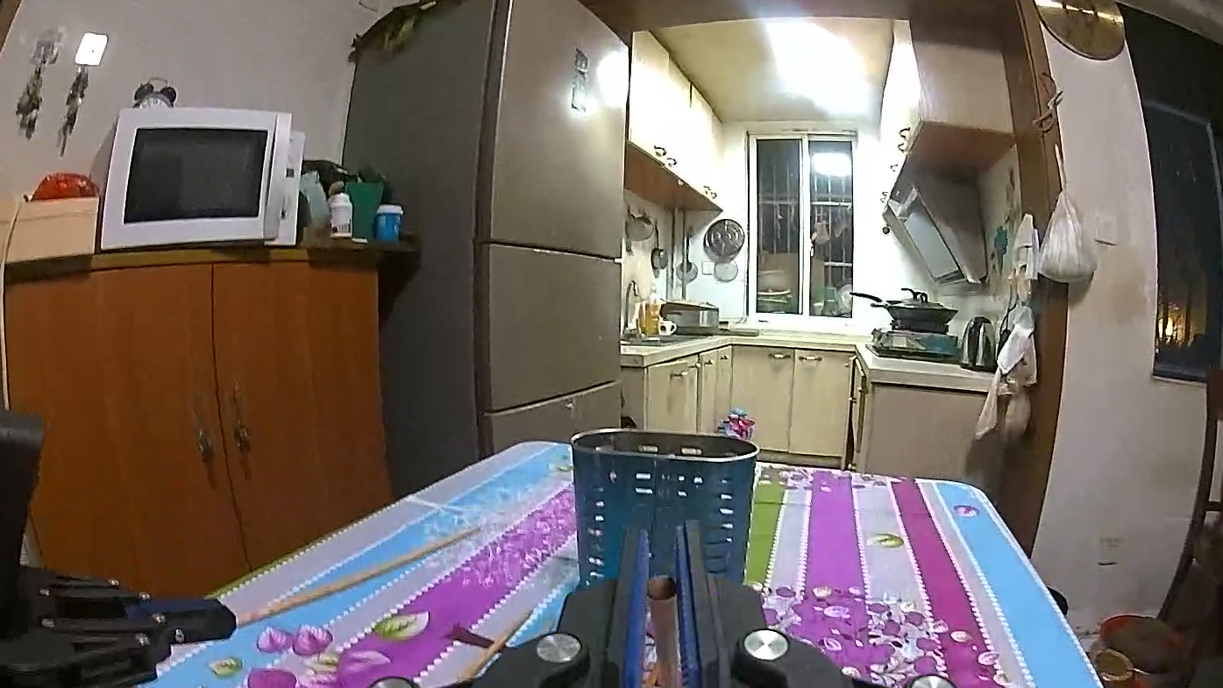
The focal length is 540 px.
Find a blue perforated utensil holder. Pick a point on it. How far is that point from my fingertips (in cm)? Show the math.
Where the fingertips would meet: pixel (667, 561), depth ≈ 12.9 cm
Blue perforated utensil holder: pixel (657, 481), depth ≈ 41.4 cm
Ahead = object depth − fingertip depth = 41.4 − 12.9 = 28.5 cm
Right of the fingertips ≈ -0.6 cm
Down from the fingertips ≈ 1.6 cm
Distance = √(ahead² + right² + down²) = √(28.5² + (-0.6)² + 1.6²) = 28.6 cm
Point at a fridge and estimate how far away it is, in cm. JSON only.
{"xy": [491, 124], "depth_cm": 96.4}
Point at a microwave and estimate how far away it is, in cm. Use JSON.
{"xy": [232, 192], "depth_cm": 63.3}
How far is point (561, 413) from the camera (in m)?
1.296
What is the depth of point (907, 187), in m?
2.236
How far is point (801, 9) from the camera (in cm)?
144.7
